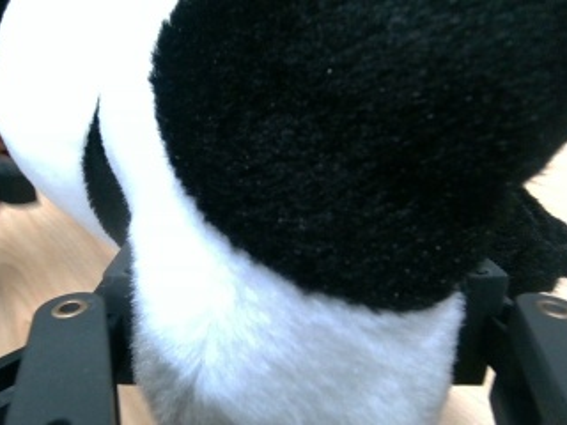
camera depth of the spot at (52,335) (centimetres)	5.8
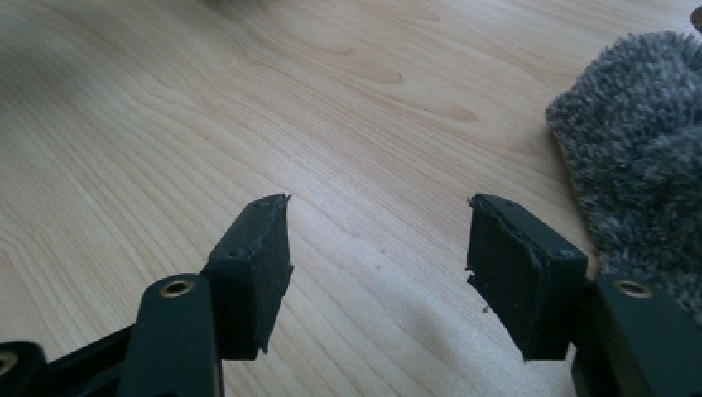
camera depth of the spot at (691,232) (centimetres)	11.7
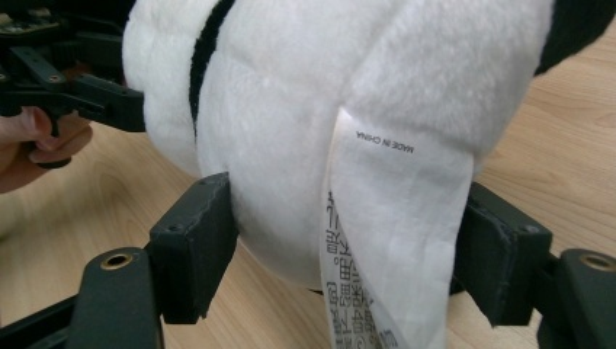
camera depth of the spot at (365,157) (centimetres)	6.8
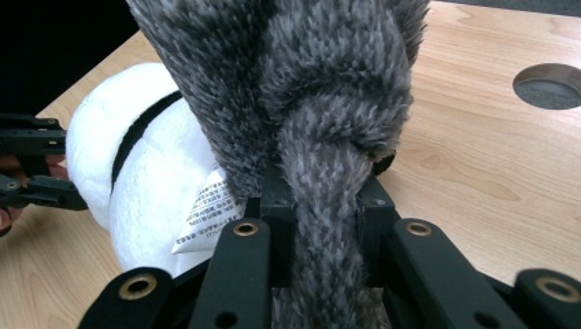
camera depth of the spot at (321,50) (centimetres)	7.4
